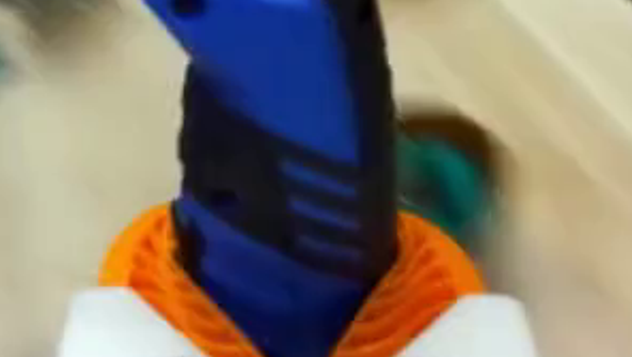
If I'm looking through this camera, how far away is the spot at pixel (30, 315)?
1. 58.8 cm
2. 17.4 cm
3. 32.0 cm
1.
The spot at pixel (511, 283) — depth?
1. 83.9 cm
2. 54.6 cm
2.
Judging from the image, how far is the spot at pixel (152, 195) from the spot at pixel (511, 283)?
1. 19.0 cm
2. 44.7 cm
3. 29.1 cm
3.
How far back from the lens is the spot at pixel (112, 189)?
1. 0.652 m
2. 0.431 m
1.
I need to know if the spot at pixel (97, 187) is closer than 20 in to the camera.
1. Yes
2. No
2.
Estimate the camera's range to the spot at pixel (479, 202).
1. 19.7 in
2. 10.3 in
1.
